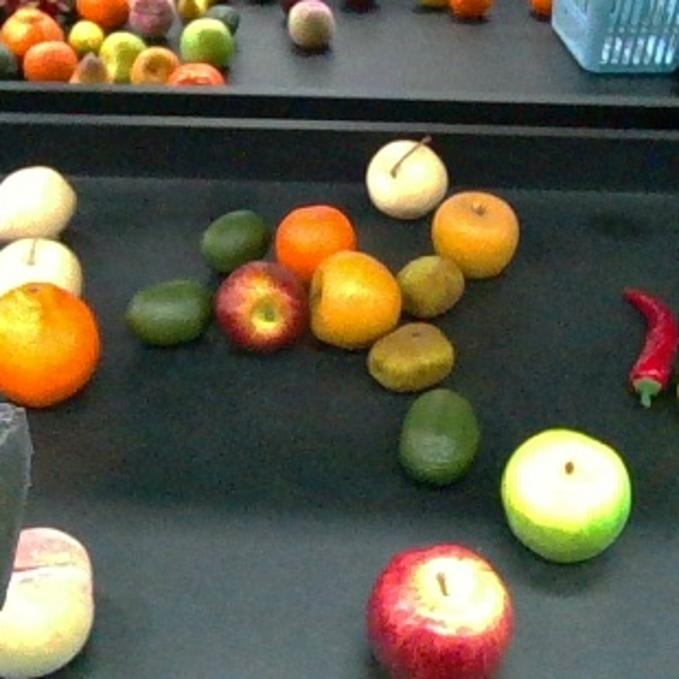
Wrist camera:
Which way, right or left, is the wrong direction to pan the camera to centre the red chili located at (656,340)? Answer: Left
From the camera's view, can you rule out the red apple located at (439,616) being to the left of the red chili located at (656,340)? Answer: No
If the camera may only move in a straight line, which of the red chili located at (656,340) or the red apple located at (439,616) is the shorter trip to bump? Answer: The red apple
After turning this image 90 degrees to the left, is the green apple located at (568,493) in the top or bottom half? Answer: Top
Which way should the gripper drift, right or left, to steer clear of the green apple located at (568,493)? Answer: Left
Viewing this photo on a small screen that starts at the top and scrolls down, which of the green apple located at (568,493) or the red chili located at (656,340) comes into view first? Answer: The red chili
